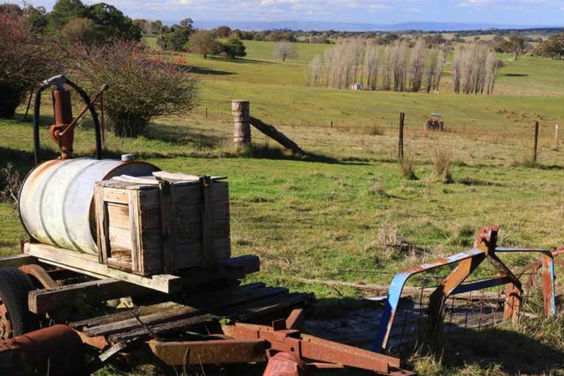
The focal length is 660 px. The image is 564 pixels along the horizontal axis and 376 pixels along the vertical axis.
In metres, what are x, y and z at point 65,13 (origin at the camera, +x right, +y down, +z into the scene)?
(-23.68, -19.09, 71.66)

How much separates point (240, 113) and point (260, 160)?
74.0 inches

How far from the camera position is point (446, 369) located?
520 cm

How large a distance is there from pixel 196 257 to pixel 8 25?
2302 cm

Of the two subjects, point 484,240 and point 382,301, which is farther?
point 382,301

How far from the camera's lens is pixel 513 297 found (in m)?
6.38

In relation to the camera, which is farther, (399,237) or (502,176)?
(502,176)

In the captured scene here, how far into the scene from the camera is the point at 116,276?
16.7 feet

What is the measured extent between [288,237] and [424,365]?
16.3ft

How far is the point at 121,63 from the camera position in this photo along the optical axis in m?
22.8

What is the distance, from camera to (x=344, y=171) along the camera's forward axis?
1888cm

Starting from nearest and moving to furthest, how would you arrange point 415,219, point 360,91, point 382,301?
point 382,301
point 415,219
point 360,91

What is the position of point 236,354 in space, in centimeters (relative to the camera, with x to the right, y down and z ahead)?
(-31, 112, 446)

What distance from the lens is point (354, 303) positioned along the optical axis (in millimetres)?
6909

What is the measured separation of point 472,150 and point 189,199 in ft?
81.4

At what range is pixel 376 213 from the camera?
39.3 ft

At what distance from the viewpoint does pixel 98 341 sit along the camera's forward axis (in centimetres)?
463

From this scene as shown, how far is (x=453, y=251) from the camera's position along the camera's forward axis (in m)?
9.41

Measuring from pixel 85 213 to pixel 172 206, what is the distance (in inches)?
36.8

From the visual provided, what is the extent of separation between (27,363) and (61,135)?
2703 millimetres

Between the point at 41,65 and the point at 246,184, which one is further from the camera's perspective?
the point at 41,65

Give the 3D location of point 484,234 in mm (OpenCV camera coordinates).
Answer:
(1724, 397, 5620)

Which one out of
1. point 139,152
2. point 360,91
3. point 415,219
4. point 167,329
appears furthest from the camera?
point 360,91
